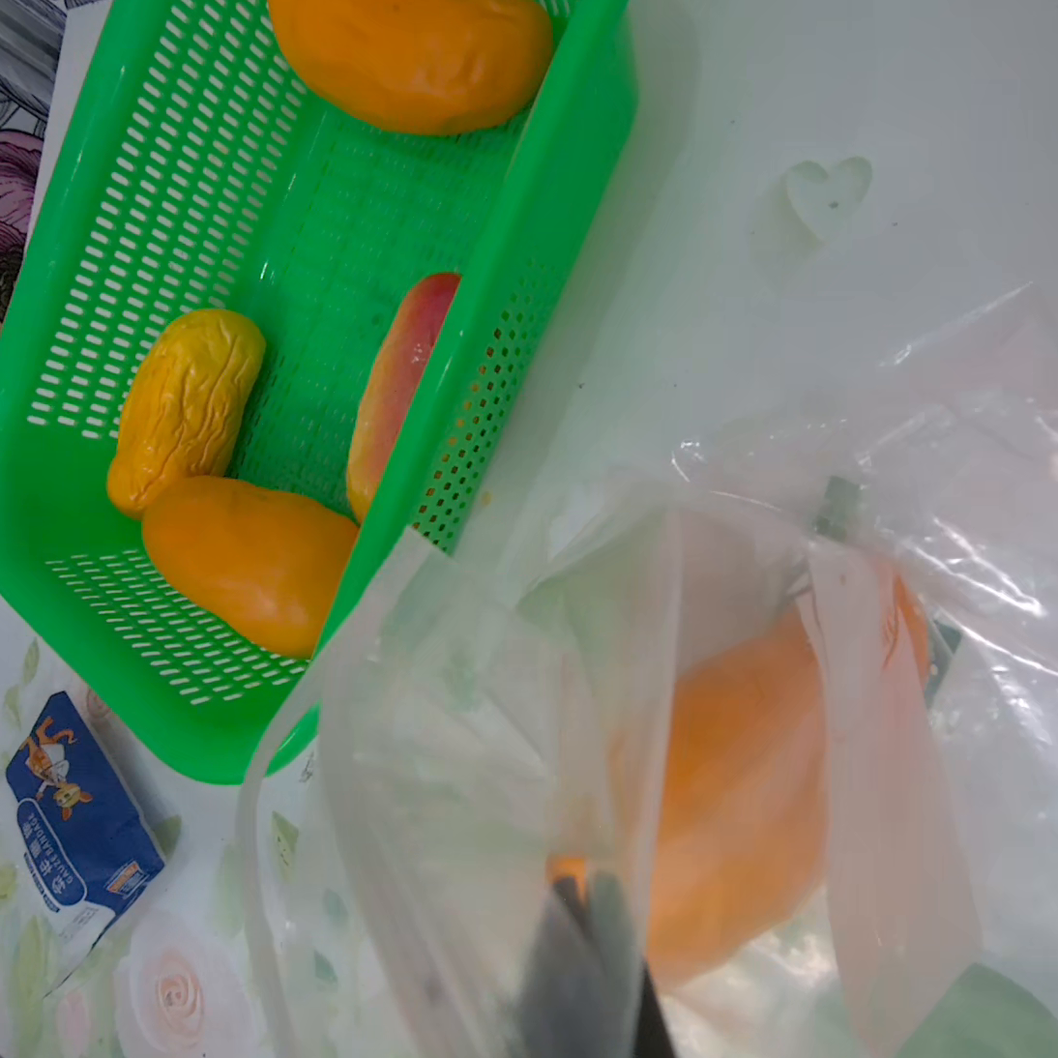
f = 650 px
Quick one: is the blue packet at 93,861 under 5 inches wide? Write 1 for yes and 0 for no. 1
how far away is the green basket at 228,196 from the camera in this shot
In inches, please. Estimated at 14.2 inches.
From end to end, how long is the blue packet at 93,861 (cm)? Around 12.5 centimeters, longest side.
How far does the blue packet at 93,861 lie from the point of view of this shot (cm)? Close to 36.0 centimeters.
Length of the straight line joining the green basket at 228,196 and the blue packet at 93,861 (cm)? They're about 35.2 centimeters apart.
